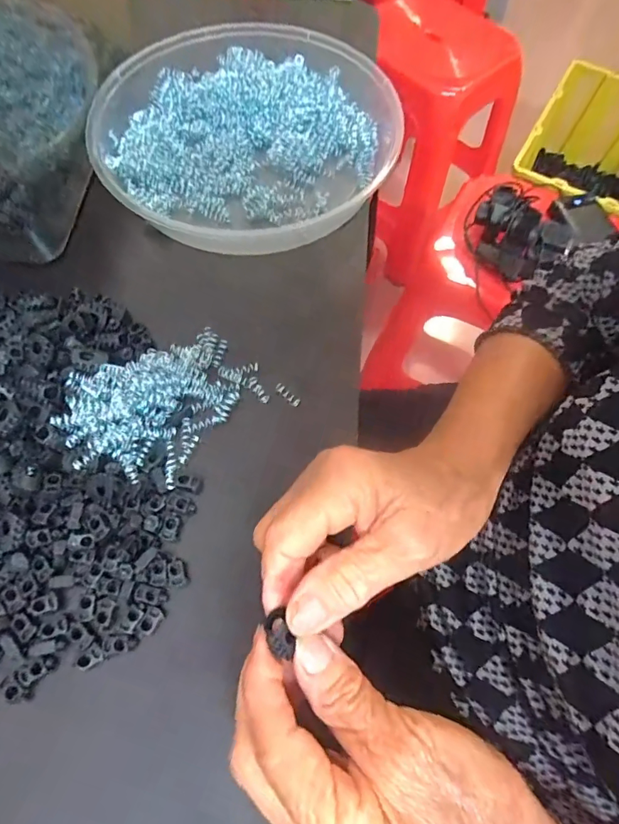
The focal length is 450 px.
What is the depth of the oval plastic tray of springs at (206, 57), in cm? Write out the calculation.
Edge pixels: (86, 138), (403, 138)
Actual size ≈ 25.3 cm
Apparent size = 403 − 86 = 317 px
Depth = focal length × actual size / apparent size = 450 × 25.3 / 317 = 35.9 cm
